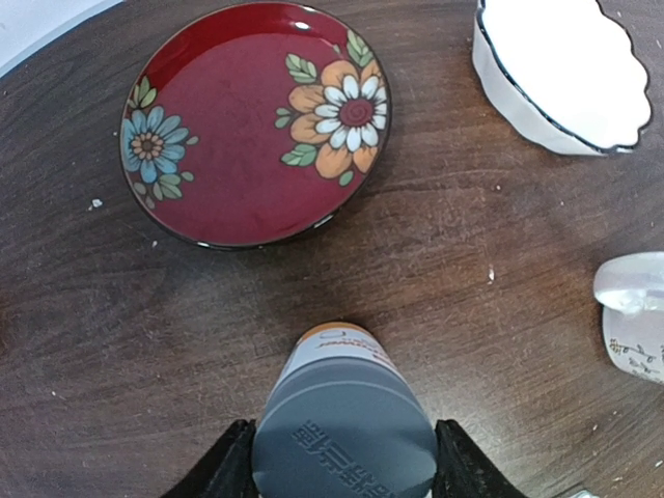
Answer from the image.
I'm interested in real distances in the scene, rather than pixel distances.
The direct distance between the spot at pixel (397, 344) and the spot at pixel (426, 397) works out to 4 centimeters.
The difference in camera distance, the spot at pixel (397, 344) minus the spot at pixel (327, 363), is 10 centimeters.
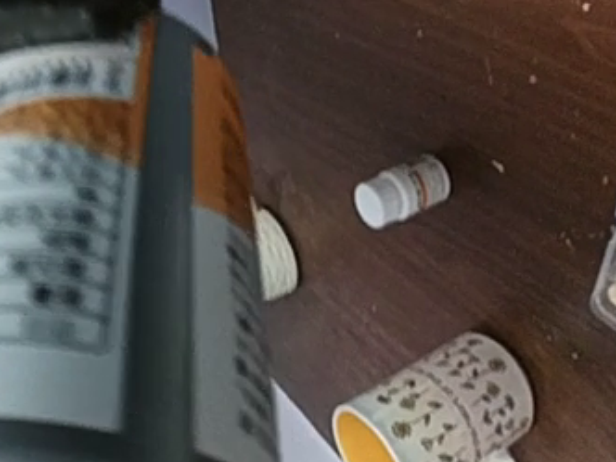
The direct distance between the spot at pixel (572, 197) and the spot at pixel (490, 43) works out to 9 centimeters.
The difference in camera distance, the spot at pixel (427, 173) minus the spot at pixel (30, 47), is 31 centimeters.
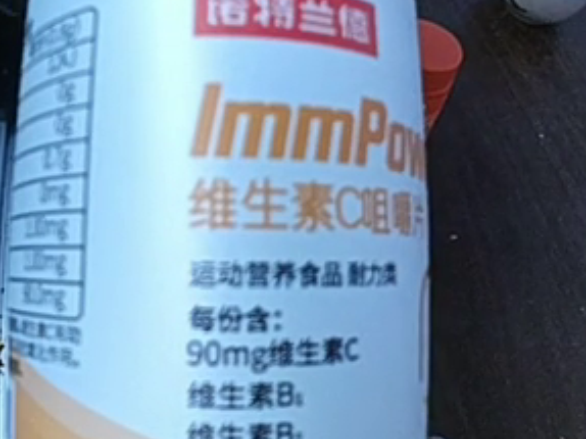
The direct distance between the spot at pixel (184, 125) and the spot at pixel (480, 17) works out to 65 centimeters.
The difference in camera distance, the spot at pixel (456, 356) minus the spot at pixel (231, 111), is 37 centimeters.
